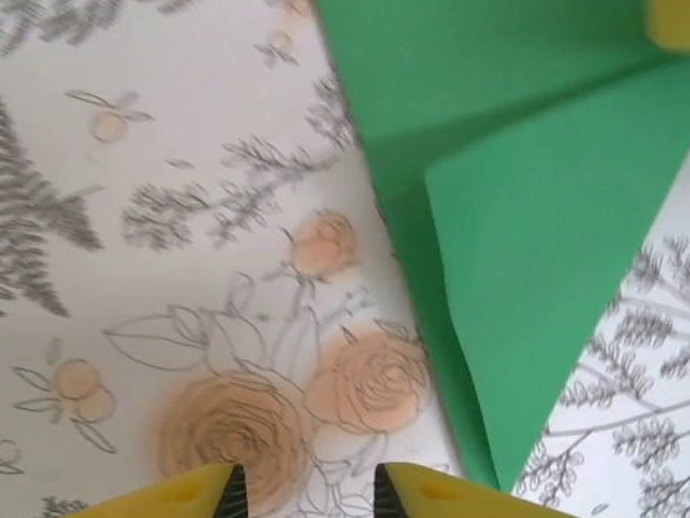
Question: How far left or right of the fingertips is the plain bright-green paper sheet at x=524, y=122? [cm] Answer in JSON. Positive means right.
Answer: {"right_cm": 6.0}

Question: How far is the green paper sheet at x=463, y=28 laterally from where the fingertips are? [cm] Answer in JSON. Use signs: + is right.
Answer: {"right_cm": 4.4}

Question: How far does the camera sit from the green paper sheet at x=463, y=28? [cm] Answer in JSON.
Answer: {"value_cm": 16.2}

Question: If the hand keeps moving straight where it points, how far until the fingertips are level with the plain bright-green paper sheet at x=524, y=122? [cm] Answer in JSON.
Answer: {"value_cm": 9.0}

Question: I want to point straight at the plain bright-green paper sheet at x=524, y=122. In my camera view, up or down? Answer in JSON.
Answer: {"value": "up"}

